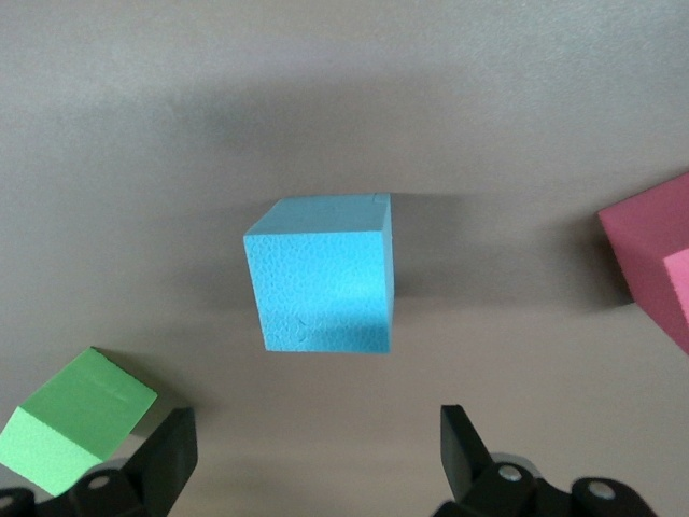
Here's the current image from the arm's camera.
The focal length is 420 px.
If the green block seen at (74, 419) tows the light blue block seen at (323, 276) behind it, which way is the pair heading in the image, right or left? Format: JSON

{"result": "left"}

If a tool must reach the red block seen at (646, 253) from the side not facing the light blue block seen at (323, 276), is that right or left, from the camera's view? Format: JSON

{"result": "right"}

If the gripper moved sideways into the green block seen at (74, 419), which side of the gripper, left or right, would trail behind the contact, as the camera sees it? Format: JSON

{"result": "right"}

To slide the red block seen at (646, 253) toward the centre of the photo, which side of it should you push on, left or right? Format: JSON

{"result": "right"}

If the green block seen at (74, 419) were moved to exactly where the red block seen at (646, 253) is, would it look bigger in the photo? Format: JSON

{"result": "yes"}

Does the red block seen at (646, 253) fail to be nearer the lens than the green block seen at (74, 419)? Format: JSON

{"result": "no"}

